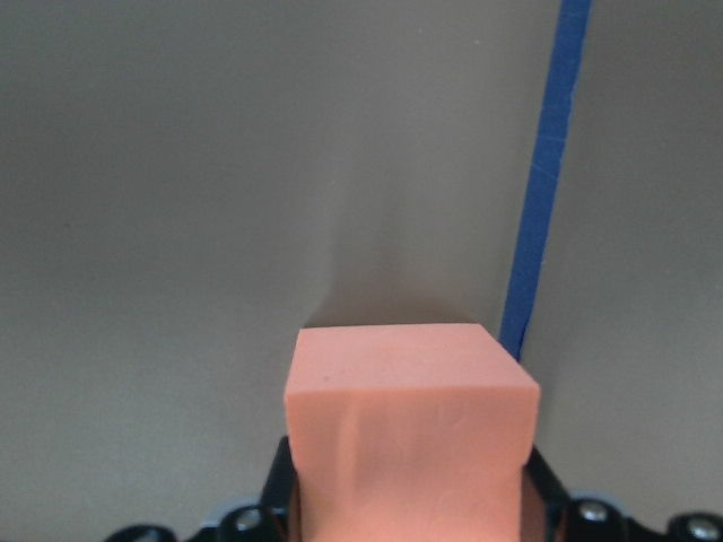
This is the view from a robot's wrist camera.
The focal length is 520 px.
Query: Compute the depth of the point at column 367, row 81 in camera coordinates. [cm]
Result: 16.9 cm
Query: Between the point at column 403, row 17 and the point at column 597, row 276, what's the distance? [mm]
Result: 108 mm
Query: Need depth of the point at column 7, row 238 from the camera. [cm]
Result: 17.8 cm
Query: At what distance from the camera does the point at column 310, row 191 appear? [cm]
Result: 17.5 cm
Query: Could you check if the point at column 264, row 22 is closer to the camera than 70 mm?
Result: No
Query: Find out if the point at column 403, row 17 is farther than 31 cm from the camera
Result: No
